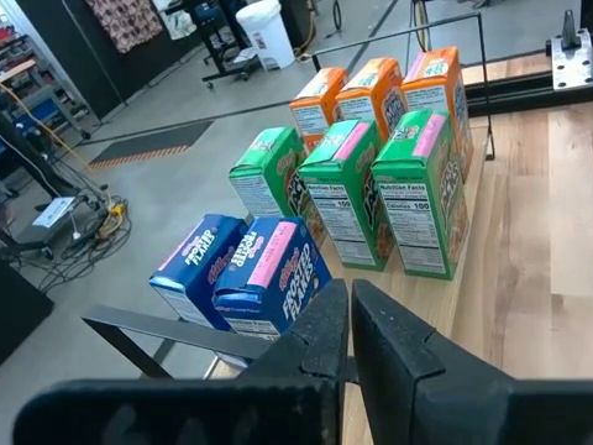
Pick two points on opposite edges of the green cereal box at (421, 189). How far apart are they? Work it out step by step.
True size ≈ 13.8 cm
Edge pixels: (405, 115), (440, 277)
Apparent size = sqrt((440 - 405)^2 + (277 - 115)^2) = 166 px
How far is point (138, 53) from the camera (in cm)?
534.6
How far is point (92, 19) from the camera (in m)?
4.804
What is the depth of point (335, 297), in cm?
9.1
